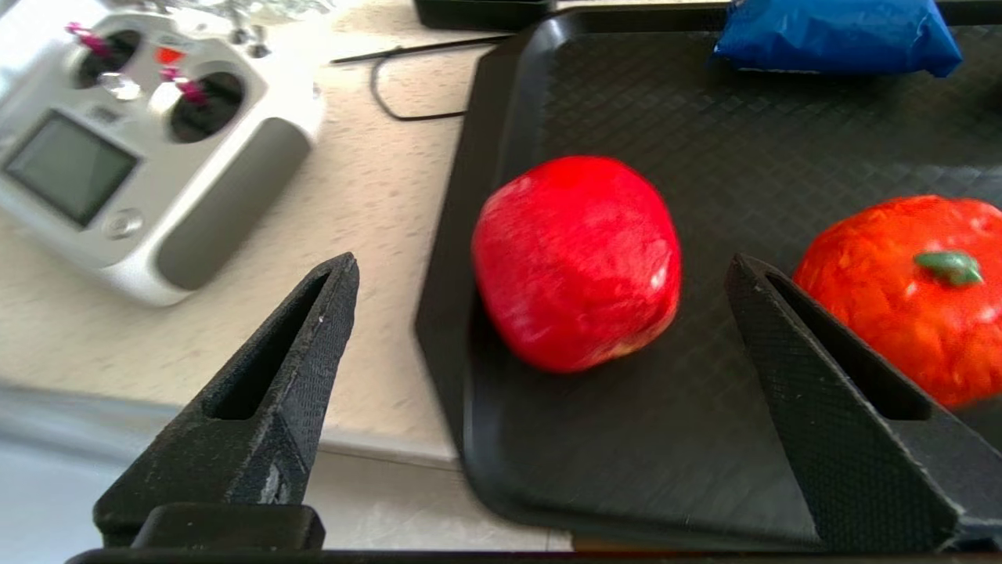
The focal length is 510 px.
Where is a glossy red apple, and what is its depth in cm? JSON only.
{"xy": [576, 261], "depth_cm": 17.9}
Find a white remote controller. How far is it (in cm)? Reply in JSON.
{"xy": [134, 141], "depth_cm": 27.9}
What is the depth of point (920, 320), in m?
0.177
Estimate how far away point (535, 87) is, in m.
0.303
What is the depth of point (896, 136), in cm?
26.9
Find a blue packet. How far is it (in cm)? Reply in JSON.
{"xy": [834, 35], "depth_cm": 26.2}
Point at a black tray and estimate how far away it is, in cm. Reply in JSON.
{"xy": [626, 486], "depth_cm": 20.9}
